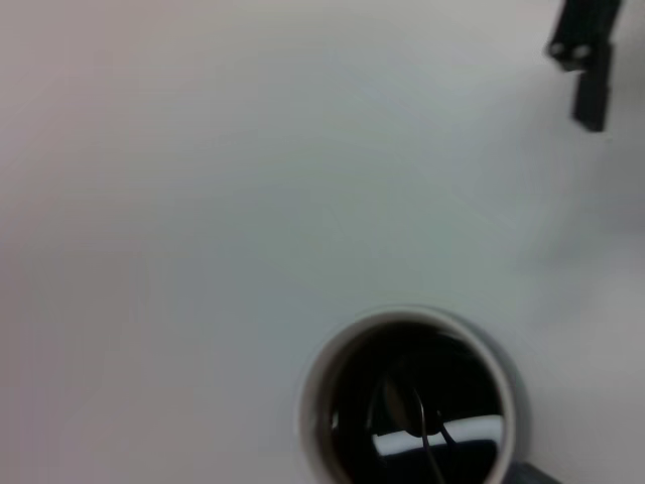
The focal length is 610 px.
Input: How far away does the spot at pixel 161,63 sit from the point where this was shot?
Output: about 16.0 in
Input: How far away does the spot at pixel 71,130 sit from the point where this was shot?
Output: about 16.4 in
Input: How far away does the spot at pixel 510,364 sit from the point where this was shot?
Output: about 11.6 in
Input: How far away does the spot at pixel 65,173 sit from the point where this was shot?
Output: about 16.1 in
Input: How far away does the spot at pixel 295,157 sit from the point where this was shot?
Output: about 14.1 in
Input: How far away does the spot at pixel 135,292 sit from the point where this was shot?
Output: about 14.5 in
